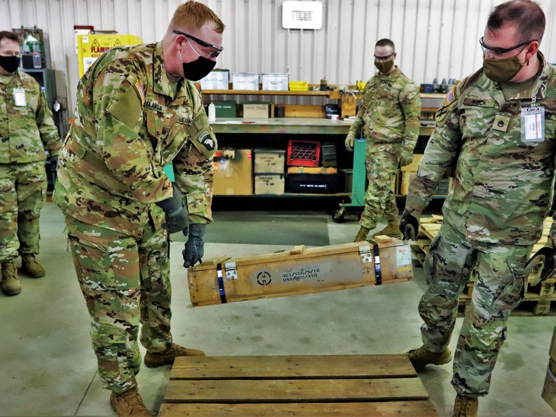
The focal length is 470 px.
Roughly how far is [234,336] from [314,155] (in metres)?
3.41

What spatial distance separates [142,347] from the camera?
298 centimetres

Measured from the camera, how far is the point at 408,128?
4.56 meters

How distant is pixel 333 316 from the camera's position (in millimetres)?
3402

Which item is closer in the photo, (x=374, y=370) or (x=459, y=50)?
(x=374, y=370)

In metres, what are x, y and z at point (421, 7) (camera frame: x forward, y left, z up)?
(6.76, -2.08, 2.91)

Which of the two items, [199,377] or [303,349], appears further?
[303,349]

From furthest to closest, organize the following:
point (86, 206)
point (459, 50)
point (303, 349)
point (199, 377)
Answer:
point (459, 50), point (303, 349), point (199, 377), point (86, 206)

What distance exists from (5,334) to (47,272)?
1.12 m

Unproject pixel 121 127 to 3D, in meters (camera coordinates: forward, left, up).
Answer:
(1.75, 0.58, 0.30)

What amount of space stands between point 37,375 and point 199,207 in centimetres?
137

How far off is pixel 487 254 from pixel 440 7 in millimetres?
5788

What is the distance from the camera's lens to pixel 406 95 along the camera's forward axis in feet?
14.9

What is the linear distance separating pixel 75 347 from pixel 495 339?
2.43m

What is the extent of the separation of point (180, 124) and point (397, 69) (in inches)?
124

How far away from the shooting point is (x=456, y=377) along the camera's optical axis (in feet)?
7.38

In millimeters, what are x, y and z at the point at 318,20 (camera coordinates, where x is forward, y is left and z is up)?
(6764, -588, 2719)

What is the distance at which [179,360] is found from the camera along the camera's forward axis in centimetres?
252

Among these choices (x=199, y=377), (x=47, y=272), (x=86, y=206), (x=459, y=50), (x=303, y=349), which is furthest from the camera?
(x=459, y=50)

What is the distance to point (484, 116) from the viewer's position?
206 centimetres

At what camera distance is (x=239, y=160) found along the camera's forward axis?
5829 mm

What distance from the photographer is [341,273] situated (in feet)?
10.1

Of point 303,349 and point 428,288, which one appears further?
point 303,349
